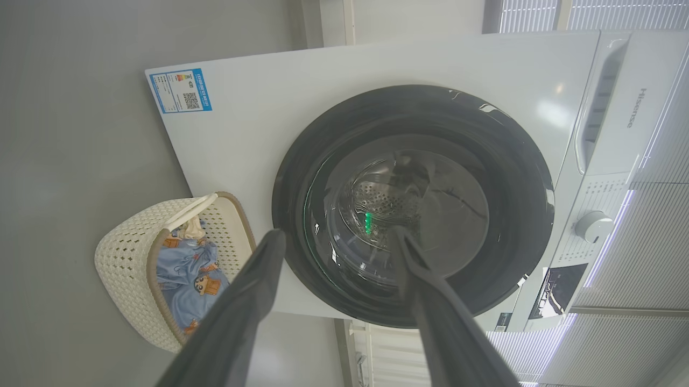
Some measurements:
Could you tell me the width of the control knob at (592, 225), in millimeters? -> 53 millimeters.
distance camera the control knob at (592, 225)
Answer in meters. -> 0.440 meters.
